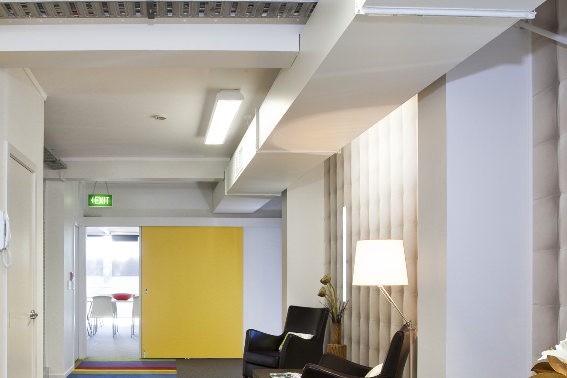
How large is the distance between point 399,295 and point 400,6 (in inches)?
101

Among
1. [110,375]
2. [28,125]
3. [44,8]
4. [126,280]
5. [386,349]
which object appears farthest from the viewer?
[126,280]

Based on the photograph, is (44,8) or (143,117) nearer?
(44,8)

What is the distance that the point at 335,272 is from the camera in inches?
236

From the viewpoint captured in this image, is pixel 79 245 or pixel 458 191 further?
pixel 79 245

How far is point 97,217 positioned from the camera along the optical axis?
838 cm

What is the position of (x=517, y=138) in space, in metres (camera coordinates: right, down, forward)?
(1.07, -0.21, 2.97)

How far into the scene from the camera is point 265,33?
323 centimetres

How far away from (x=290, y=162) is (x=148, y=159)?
2649mm

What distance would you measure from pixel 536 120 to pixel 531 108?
0.25 ft

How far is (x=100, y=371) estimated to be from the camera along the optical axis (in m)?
7.00

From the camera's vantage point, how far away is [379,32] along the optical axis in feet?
7.97

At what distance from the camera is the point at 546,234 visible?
2824 mm

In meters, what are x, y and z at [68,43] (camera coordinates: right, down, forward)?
(-1.19, -0.81, 2.99)

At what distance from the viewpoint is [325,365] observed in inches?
179

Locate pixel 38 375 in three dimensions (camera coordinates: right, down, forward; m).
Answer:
(-1.90, 1.44, 3.84)

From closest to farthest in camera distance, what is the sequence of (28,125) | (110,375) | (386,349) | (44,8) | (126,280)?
(44,8)
(28,125)
(386,349)
(110,375)
(126,280)

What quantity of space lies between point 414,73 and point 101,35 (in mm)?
1640

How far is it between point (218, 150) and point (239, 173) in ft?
3.84

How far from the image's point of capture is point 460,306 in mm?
2810

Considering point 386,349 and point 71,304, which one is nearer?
point 386,349

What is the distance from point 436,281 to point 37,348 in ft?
9.44

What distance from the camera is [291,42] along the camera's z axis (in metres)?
3.25
